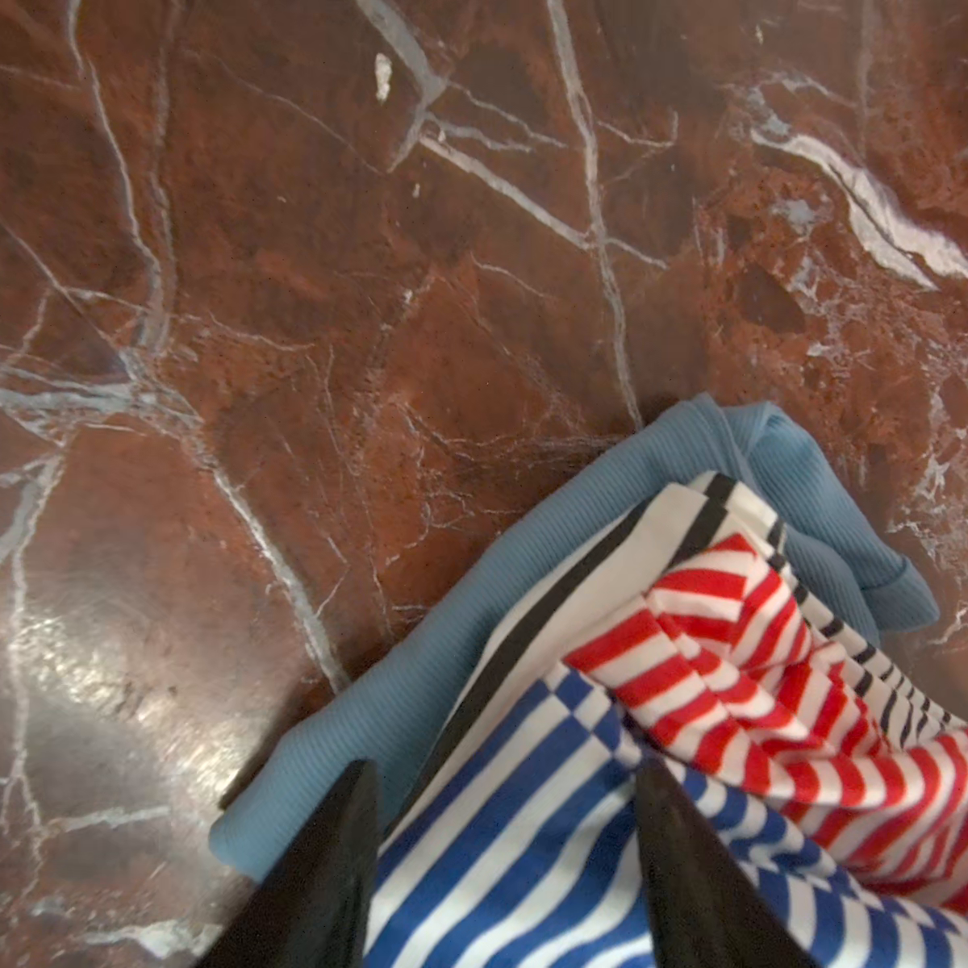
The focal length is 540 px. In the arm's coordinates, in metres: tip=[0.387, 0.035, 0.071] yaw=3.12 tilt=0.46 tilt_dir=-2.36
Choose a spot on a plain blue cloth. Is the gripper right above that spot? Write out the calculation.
Plain blue cloth: pixel (380, 723)
Spot straight below the gripper: (504, 788)
Gap right in the image ≈ -0.018 m
Gap up in the image ≈ -0.009 m, ignoring height (the point only appears above the landing spot because of the viewpoint)
Image right, in the arm's axes = (cos(yaw), sin(yaw)) = (cos(3.12), sin(3.12)) = (-1.000, 0.022)
Image up, in the arm's axes = (-sin(yaw), cos(yaw)) = (-0.022, -1.000)
Move = gap right × image right + gap up × image up = -0.018 × (-1.000, 0.022) + (-0.009) × (-0.022, -1.000) = (0.018, 0.009) m
New position = tip + move = (0.387, 0.035) + (0.018, 0.009) = (0.405, 0.044) m
Distance to move = √(0.018² + 0.009²) = 0.02012 m
Lined up (within 0.02 m)? 0.02012 ≥ 0.02, so no
